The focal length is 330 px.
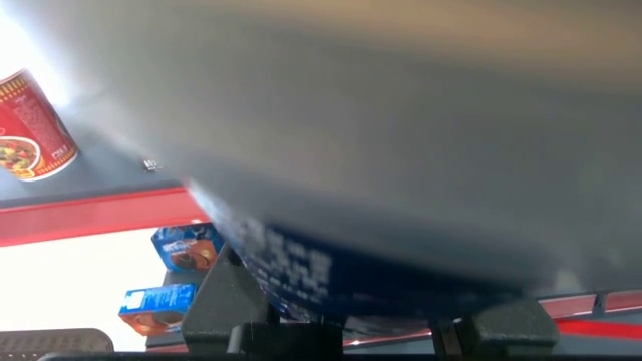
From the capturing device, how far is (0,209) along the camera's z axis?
312 mm

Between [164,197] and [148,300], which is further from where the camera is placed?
[148,300]

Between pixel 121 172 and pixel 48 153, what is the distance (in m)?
0.070

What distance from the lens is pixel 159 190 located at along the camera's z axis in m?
0.317

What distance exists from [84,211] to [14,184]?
0.273 ft

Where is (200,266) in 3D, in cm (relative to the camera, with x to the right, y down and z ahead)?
(-24.1, 15.7, 64.7)

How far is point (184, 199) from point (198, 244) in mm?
299

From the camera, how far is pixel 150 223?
0.330 meters

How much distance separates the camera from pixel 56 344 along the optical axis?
0.853 feet

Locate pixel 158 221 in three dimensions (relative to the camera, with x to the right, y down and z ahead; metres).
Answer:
(-0.165, 0.035, 0.331)

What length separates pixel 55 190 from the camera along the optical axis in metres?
0.321

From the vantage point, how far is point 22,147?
30.4 centimetres

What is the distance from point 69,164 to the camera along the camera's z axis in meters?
0.341

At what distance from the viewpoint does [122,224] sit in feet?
1.078

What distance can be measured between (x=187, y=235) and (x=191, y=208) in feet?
0.984
